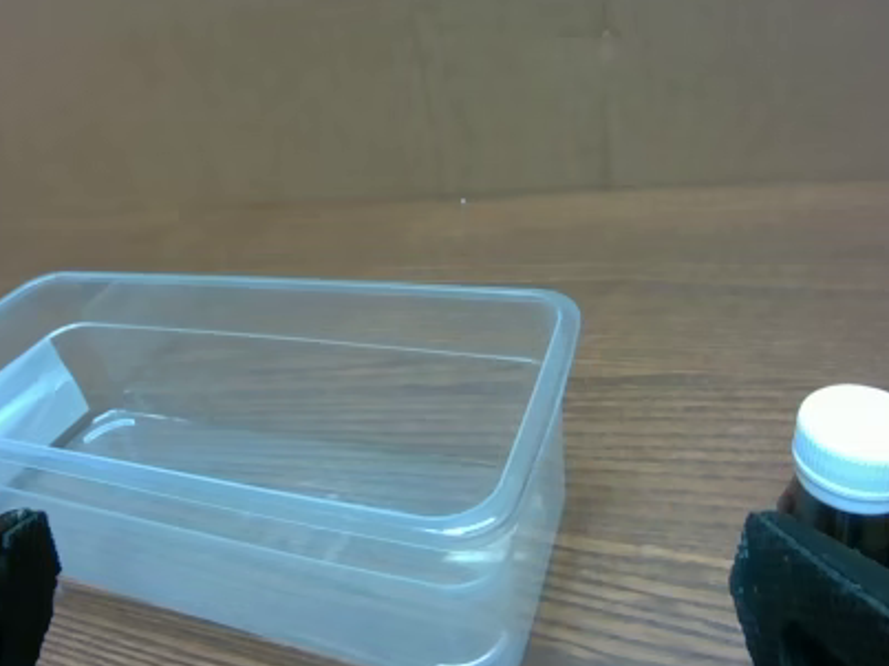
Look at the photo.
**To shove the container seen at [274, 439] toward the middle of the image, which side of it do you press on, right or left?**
Left

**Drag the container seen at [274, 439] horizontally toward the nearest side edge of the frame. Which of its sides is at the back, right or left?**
Right

